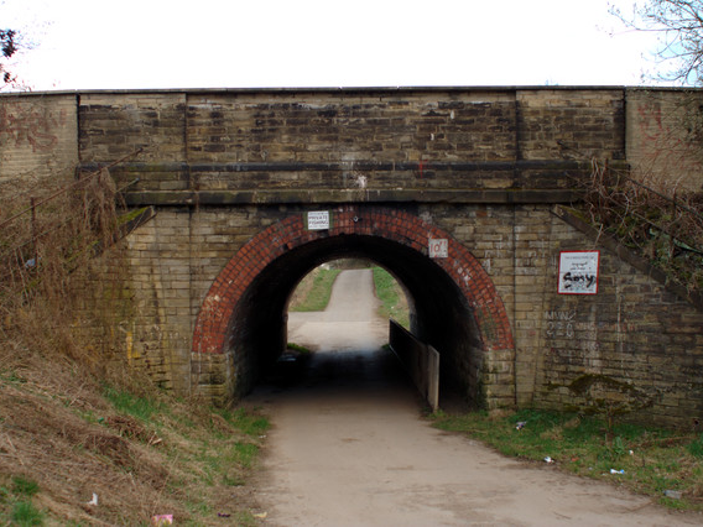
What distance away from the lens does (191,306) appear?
9015 mm

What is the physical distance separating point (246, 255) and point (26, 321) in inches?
124

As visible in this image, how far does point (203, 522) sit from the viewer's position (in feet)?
16.5

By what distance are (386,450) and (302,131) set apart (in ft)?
16.4

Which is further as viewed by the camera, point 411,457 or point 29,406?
point 411,457

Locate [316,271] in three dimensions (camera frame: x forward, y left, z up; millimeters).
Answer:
(44702, 2727, -618)

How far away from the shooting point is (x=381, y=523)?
543 centimetres

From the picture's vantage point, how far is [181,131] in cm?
915

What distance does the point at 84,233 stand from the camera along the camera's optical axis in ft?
28.6

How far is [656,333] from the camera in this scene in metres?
8.27

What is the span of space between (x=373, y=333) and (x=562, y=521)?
18820 mm

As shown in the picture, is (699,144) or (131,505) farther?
(699,144)

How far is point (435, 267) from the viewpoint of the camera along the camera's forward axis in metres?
9.94

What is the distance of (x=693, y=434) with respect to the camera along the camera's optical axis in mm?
7654

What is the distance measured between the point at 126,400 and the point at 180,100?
4.63 meters

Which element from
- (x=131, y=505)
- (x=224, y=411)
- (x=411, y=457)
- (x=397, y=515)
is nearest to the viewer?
(x=131, y=505)

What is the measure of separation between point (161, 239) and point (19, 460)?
489 centimetres

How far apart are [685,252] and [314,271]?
36.5 metres

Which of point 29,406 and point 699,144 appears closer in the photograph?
point 29,406

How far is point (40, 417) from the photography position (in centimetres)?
550

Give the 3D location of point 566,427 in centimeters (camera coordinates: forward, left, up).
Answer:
(825, -305, -233)

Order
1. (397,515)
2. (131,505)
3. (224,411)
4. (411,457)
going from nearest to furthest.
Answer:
(131,505) → (397,515) → (411,457) → (224,411)

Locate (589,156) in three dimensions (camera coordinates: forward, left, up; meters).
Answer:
(9.35, -3.84, 1.73)
